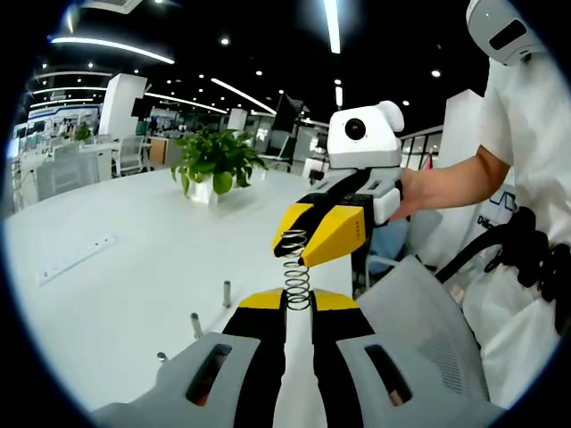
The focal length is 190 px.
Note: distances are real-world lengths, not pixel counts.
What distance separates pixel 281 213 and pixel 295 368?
617 mm

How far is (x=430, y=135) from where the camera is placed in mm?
3790

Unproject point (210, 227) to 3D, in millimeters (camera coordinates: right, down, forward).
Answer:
(-250, 54, 523)

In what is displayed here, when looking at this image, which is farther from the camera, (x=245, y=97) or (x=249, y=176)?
(x=245, y=97)

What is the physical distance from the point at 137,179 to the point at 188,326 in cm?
89.1

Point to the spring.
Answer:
[296,272]

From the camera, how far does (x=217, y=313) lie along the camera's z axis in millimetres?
266

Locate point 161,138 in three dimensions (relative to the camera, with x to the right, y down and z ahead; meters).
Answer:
(-3.236, -1.723, 3.531)

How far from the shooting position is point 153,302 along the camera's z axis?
0.229 metres

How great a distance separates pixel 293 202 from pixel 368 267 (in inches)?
21.63

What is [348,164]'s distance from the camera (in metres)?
0.193

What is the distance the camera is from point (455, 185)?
0.208 m

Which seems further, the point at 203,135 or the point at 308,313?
the point at 203,135

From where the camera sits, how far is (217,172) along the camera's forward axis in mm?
609

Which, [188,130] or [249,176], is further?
[188,130]

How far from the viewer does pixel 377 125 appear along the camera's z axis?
6.16 inches

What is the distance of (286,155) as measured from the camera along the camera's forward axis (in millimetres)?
1944

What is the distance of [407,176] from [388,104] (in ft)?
0.296
